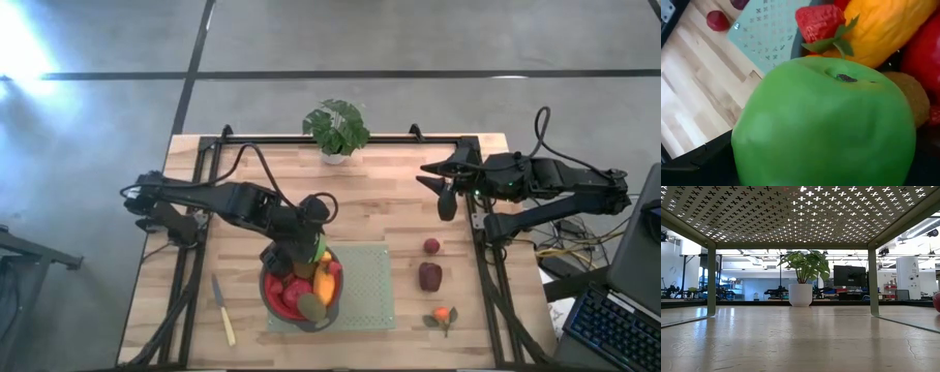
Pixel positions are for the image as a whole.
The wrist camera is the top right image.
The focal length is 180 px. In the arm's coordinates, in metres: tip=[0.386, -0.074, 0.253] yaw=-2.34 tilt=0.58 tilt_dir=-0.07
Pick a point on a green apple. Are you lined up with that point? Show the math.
Green apple: pixel (824, 125)
Where the gripper would land: (815, 130)
Error right in the image ≈ 0.018 m
Error up in the image ≈ 0.005 m
Image right, in the arm's axes = (cos(yaw), sin(yaw)) = (cos(-2.34), sin(-2.34)) = (-0.696, -0.718)
Image up, in the arm's axes = (-sin(yaw), cos(yaw)) = (0.718, -0.696)
Move = error right × image right + error up × image up = 0.018 × (-0.696, -0.718) + 0.005 × (0.718, -0.696) = (-0.009, -0.016) m
Target = tip + move = (0.386, -0.074) + (-0.009, -0.016) = (0.377, -0.090) m
Distance to move = √((-0.009)² + (-0.016)²) = 0.018 m
Lined up (within 0.02 m)? 0.018 < 0.02, so yes
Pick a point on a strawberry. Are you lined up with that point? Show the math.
Strawberry: pixel (821, 21)
Where the gripper would land: (815, 130)
Error right in the image ≈ 0.006 m
Error up in the image ≈ 0.067 m
Image right, in the arm's axes = (cos(yaw), sin(yaw)) = (cos(-2.34), sin(-2.34)) = (-0.696, -0.718)
Image up, in the arm's axes = (-sin(yaw), cos(yaw)) = (0.718, -0.696)
Move = error right × image right + error up × image up = 0.006 × (-0.696, -0.718) + 0.067 × (0.718, -0.696) = (0.044, -0.051) m
Target = tip + move = (0.386, -0.074) + (0.044, -0.051) = (0.430, -0.125) m
Distance to move = √(0.044² + (-0.051)²) = 0.067 m
Lined up (within 0.02 m)? 0.067 ≥ 0.02, so no
